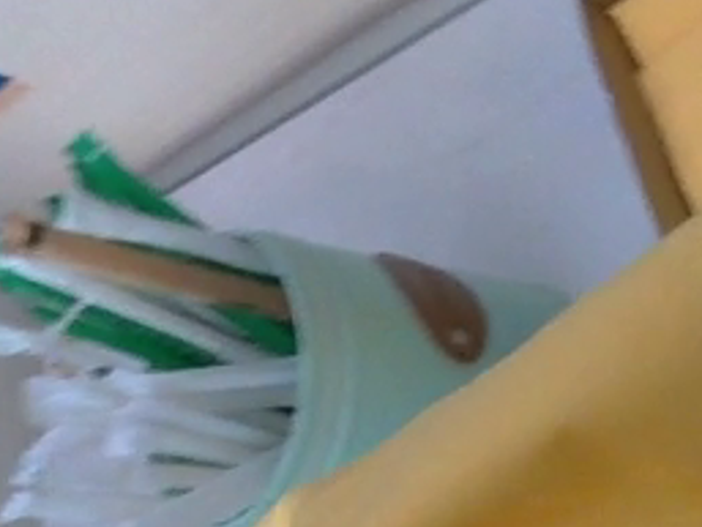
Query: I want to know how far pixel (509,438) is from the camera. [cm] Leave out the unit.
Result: 7.1
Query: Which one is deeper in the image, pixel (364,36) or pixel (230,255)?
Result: pixel (364,36)
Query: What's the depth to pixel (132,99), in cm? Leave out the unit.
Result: 68.7
